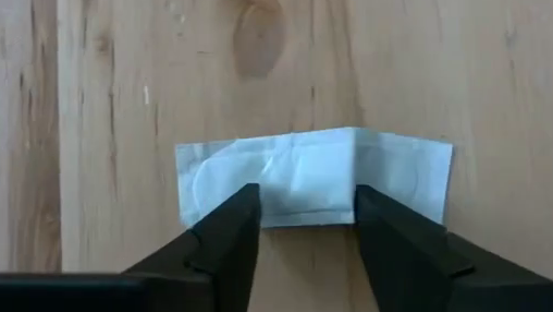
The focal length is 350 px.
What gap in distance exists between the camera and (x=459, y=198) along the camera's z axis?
0.314ft

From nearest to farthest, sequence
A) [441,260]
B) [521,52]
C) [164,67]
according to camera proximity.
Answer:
[441,260] < [521,52] < [164,67]

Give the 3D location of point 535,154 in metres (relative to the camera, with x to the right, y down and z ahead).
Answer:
(0.068, 0.000, 0.092)

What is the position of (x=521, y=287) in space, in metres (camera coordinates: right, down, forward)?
(0.031, 0.016, 0.044)

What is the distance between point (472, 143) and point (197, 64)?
8.5cm

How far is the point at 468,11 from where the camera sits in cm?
9.4

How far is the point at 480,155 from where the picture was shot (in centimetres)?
9.6

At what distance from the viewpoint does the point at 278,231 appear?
0.365 feet

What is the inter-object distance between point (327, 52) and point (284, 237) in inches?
2.31

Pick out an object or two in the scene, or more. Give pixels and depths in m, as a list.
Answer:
- flat white sachet (311, 177): 0.101 m

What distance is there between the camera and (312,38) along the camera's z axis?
0.109m

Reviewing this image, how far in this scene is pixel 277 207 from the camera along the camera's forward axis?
103 millimetres

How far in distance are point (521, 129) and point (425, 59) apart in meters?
0.031

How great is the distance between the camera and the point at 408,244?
0.237ft

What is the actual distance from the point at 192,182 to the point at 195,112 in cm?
2.3

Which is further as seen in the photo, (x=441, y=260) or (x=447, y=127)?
(x=447, y=127)

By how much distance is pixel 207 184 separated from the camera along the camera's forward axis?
0.350 ft
